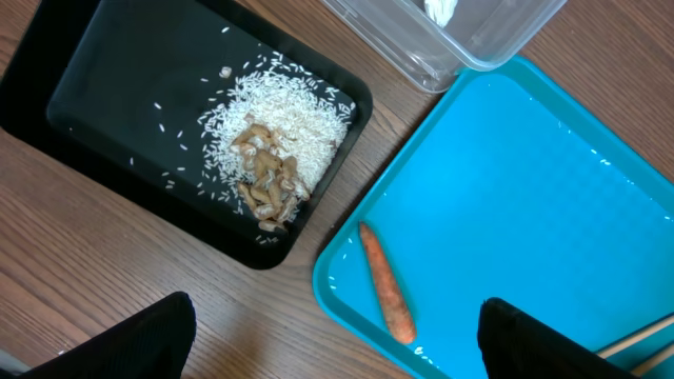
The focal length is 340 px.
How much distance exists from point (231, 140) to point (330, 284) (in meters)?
0.170

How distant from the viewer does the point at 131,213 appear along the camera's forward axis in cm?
32.8

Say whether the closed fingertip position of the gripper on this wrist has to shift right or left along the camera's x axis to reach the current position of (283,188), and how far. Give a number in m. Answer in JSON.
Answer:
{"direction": "left", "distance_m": 0.050}

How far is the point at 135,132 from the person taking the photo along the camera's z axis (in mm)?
316

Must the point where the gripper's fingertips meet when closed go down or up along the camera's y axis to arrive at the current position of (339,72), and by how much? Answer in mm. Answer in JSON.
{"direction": "up", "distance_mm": 139}

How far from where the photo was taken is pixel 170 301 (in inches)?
3.32

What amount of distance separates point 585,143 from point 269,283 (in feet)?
1.123

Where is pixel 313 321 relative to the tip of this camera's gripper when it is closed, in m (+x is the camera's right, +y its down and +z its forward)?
(-0.025, 0.100, 0.252)

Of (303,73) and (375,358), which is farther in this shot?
(375,358)

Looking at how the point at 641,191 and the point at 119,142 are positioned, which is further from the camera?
the point at 641,191

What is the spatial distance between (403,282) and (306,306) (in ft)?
0.330

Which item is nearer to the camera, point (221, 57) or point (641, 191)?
point (221, 57)

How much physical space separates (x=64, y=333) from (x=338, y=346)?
275mm

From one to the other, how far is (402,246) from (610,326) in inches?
9.52

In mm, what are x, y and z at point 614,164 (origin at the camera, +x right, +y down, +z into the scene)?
(275, -26, 337)

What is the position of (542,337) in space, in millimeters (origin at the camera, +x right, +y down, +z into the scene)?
(42, 30, 70)

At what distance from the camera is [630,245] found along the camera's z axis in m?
0.349

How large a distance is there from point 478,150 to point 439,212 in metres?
0.071

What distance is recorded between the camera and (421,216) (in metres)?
0.337

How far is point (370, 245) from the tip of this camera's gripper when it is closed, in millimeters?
232

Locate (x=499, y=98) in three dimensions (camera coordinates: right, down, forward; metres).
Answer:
(0.155, -0.088, 0.327)

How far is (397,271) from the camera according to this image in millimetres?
343

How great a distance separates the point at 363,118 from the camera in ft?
1.031

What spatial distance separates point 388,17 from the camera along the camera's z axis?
289mm

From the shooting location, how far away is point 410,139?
313 millimetres
